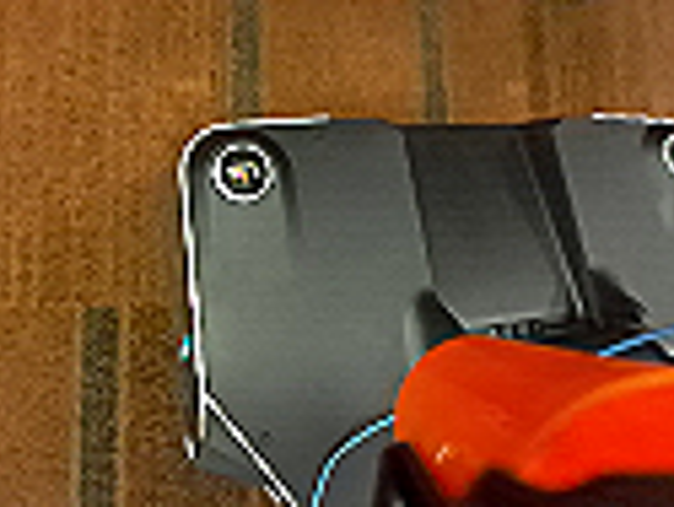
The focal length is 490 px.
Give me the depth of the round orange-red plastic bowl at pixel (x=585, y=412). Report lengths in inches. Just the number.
4.3
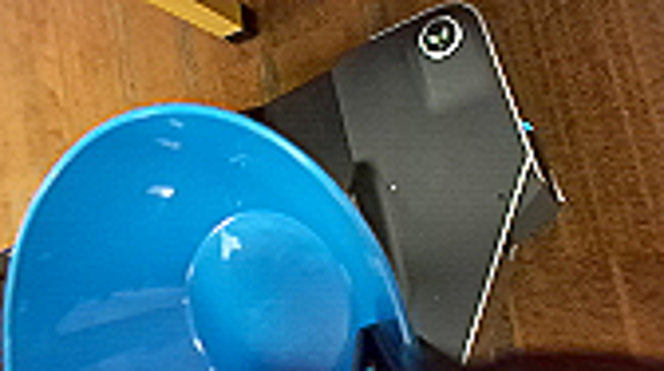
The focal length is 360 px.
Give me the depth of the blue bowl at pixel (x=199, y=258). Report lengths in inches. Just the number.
7.5
